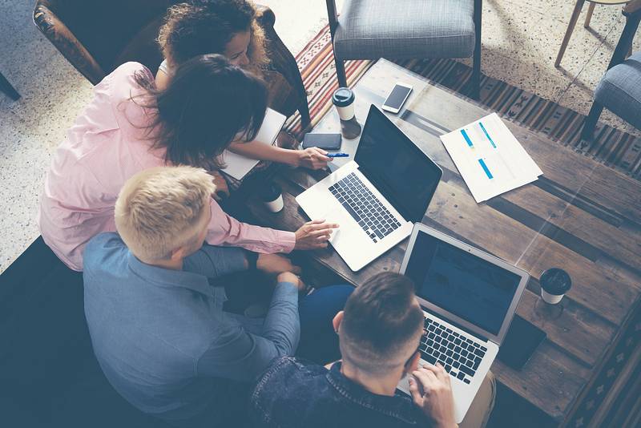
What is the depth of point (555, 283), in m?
1.489
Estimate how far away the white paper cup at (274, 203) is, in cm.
182.5
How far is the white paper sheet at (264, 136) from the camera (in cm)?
198.5
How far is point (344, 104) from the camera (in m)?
1.900
